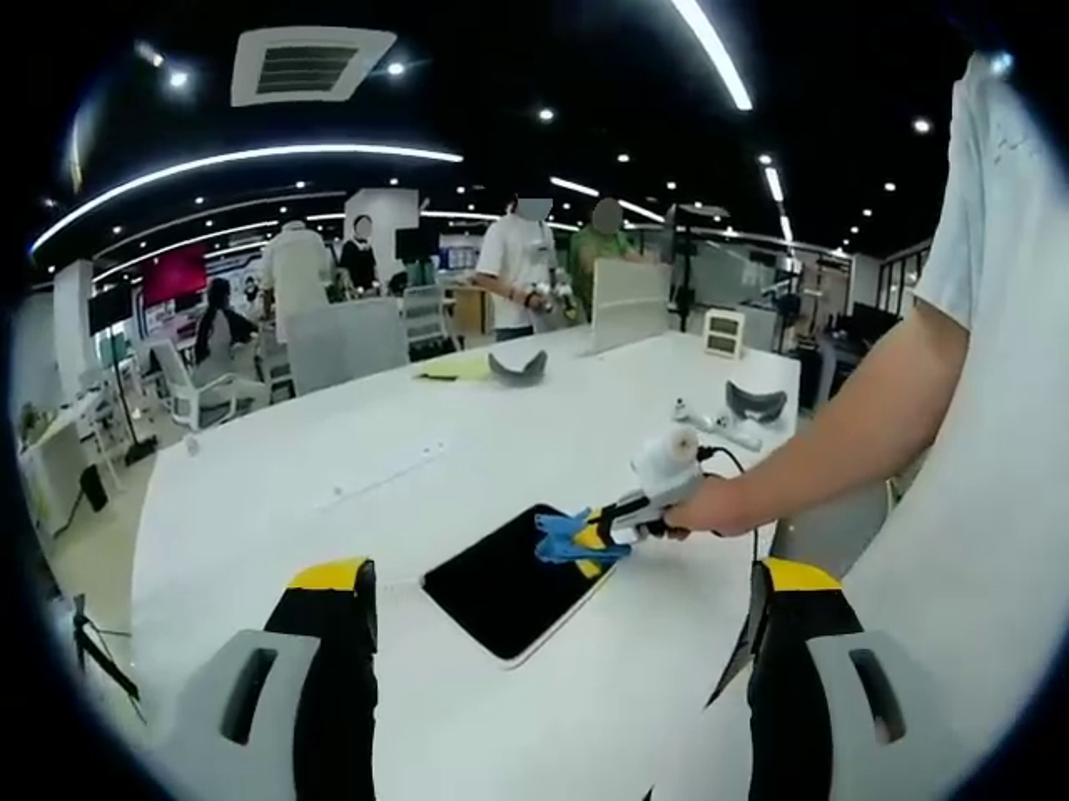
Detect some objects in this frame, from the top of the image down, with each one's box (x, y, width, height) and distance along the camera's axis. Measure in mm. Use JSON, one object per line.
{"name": "black monitor", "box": [396, 227, 43, 37], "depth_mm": 3705}
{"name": "white office chair", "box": [403, 285, 56, 65], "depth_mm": 3074}
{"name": "white office chair", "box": [286, 297, 123, 98], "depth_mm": 1030}
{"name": "dark gray curved object", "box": [488, 350, 60, 37], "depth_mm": 1055}
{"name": "yellow flat object", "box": [418, 354, 73, 26], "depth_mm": 1165}
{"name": "dark gray curved object", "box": [725, 380, 62, 44], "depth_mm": 820}
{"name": "black tablet", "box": [423, 504, 182, 157], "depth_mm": 372}

